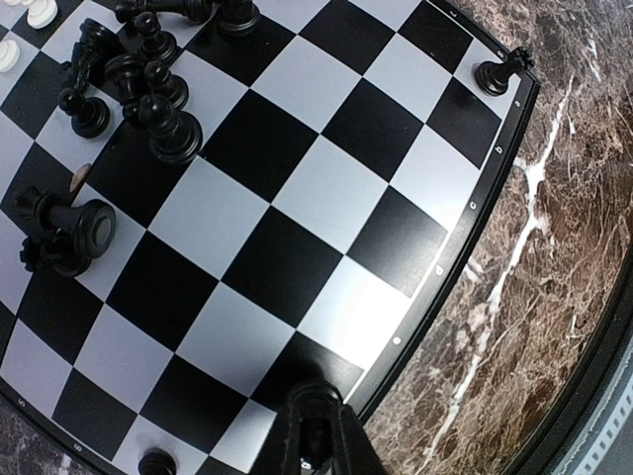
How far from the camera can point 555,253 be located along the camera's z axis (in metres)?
0.157

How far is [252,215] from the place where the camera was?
115 millimetres

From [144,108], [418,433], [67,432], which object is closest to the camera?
[144,108]

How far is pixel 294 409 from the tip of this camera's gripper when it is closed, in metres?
0.013

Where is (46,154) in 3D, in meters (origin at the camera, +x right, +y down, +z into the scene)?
(-0.102, -0.033, 0.103)

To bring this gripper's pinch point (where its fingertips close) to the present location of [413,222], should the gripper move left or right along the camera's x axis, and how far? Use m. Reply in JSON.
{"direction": "right", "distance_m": 0.038}

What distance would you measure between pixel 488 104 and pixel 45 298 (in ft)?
0.672

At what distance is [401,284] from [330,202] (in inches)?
1.59

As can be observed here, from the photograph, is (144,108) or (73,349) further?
(73,349)

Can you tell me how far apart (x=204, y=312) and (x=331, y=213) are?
0.057 meters

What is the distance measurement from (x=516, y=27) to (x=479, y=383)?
0.704ft

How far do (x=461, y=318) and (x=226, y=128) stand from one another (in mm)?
131

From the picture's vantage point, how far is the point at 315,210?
4.68 inches

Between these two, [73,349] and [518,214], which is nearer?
[73,349]

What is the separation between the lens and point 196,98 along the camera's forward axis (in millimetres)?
113

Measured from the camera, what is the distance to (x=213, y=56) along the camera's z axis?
11.4 cm

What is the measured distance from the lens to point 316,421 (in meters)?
0.080

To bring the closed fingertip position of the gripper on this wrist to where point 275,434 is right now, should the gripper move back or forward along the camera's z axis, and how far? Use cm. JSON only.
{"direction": "back", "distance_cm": 2.1}

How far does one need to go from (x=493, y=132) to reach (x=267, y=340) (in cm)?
13.0

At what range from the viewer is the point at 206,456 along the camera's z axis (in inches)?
4.35

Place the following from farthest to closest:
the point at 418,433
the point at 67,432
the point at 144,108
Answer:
the point at 418,433 > the point at 67,432 > the point at 144,108

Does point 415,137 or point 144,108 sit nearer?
point 144,108

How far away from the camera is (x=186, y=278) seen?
111 millimetres

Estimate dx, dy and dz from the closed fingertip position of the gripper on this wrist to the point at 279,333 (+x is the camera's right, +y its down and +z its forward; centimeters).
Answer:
(-1.2, -2.1, 2.4)

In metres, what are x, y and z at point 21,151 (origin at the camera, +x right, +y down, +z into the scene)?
(-0.116, -0.035, 0.100)

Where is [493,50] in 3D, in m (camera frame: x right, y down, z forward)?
(0.093, -0.095, 0.136)

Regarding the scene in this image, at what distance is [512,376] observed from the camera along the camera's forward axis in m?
0.151
